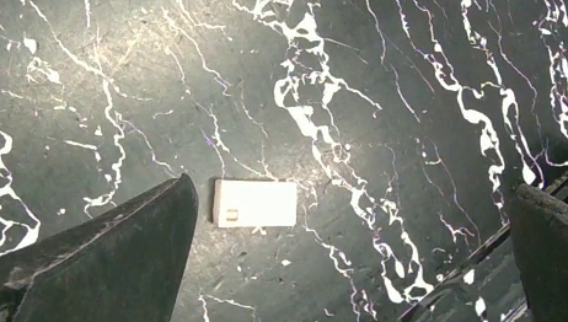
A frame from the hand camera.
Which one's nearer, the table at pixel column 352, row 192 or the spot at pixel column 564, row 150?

the table at pixel column 352, row 192

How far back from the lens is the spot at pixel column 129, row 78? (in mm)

356mm

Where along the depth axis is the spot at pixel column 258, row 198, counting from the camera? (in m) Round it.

0.37m

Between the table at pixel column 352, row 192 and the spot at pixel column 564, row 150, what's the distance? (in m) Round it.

0.25m

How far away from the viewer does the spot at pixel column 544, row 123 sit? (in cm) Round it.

49cm

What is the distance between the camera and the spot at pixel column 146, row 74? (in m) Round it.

0.36m

